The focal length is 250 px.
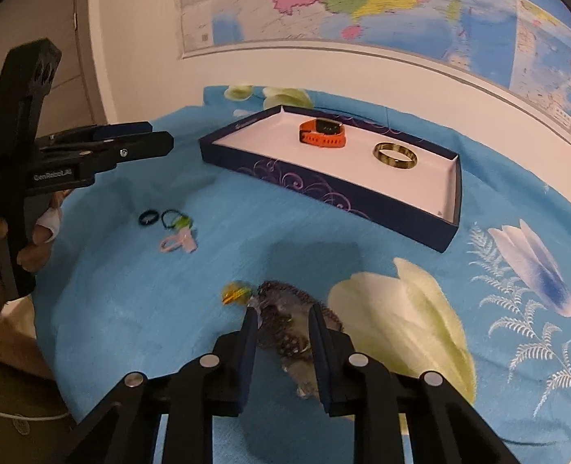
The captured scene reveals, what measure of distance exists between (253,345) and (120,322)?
0.117m

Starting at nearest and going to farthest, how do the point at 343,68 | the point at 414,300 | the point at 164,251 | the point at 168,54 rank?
the point at 414,300 < the point at 164,251 < the point at 343,68 < the point at 168,54

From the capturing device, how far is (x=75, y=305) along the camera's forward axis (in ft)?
0.477

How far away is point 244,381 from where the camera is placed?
0.070m

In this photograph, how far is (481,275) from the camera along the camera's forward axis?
6.51 inches

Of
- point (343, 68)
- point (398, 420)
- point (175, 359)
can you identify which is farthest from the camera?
point (343, 68)

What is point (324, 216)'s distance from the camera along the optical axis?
0.219 metres

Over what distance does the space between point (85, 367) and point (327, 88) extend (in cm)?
52.6

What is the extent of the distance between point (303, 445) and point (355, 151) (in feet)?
1.053

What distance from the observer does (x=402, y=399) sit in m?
0.059

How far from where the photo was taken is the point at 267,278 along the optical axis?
171 mm

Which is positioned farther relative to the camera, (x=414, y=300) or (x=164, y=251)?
(x=164, y=251)

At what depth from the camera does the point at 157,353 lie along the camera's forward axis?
127mm

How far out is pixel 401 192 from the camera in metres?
0.248

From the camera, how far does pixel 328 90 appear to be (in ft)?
1.379

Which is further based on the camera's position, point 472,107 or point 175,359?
point 472,107

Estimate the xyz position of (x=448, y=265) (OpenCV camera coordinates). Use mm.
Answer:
(136, 25, 175)

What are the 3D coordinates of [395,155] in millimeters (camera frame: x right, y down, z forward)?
(152, -109, 314)

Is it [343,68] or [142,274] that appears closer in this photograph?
[142,274]

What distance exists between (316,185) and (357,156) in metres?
0.117

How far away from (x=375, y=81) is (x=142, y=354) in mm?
480

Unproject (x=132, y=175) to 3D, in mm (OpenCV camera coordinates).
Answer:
(-205, -80, 286)

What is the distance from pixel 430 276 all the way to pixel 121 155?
234 millimetres
